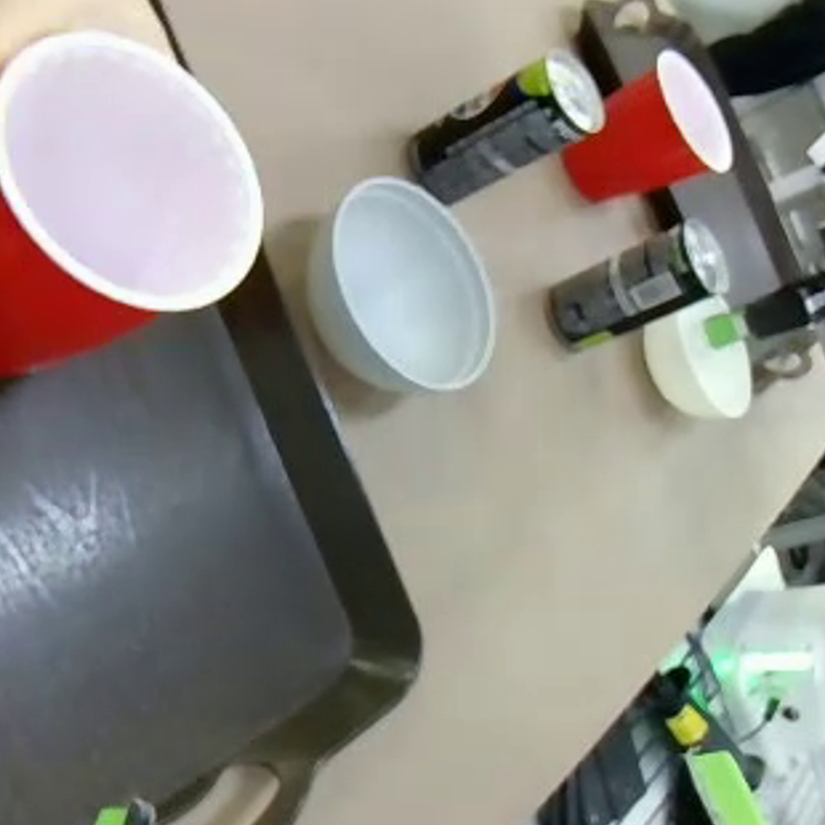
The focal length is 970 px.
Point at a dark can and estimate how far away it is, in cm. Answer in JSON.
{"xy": [546, 102], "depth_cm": 52.1}
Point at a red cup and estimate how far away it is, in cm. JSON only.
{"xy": [666, 134], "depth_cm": 65.1}
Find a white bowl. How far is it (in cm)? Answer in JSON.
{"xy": [400, 294], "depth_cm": 52.5}
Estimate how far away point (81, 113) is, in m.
0.301
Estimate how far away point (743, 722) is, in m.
0.972
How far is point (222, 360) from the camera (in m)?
0.458
